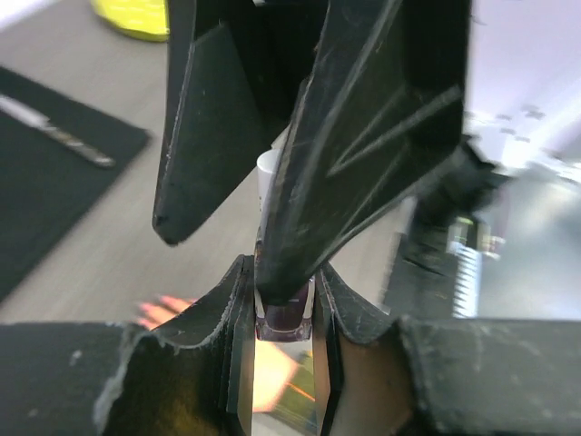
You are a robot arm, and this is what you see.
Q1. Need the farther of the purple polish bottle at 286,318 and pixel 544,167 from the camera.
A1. pixel 544,167

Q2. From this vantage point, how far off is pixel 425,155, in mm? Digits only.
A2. 114

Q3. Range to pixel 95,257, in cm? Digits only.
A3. 40.7

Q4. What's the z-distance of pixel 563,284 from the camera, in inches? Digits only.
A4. 21.4

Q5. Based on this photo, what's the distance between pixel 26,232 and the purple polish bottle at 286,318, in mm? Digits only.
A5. 408

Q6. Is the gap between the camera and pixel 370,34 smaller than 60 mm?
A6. nope

